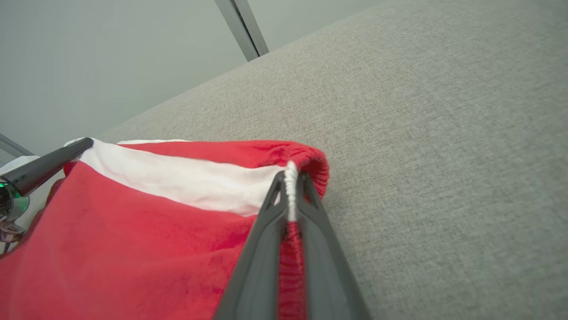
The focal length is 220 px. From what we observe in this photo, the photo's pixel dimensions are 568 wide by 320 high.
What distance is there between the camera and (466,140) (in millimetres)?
117

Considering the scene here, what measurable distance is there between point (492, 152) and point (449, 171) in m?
0.02

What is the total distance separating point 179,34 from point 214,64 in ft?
0.38

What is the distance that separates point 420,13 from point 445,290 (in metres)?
0.27

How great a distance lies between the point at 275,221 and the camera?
0.07 metres

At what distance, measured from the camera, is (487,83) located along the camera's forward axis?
0.445 ft

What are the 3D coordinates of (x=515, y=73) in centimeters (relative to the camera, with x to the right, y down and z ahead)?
(14.8, -5.5, 13.3)

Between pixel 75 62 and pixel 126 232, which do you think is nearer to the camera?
pixel 126 232

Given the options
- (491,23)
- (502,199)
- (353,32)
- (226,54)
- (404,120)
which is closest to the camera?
(502,199)

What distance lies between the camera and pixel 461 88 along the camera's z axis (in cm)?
14.0

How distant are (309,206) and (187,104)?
275mm

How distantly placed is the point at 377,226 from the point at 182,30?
706 mm

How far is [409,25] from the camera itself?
215mm

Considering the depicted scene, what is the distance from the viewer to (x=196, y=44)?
62.6cm

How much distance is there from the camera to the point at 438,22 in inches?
7.91

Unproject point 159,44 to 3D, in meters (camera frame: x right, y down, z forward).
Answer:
(-0.355, -0.329, 0.616)

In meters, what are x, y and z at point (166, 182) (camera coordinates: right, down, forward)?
(-0.090, 0.018, 0.167)

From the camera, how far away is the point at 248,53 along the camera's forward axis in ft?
2.17

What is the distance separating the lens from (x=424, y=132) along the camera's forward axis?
0.427 ft

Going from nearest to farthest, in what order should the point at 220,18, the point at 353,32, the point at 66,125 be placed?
the point at 353,32
the point at 220,18
the point at 66,125

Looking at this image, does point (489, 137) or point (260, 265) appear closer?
point (260, 265)

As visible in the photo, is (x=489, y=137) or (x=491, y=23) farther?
(x=491, y=23)
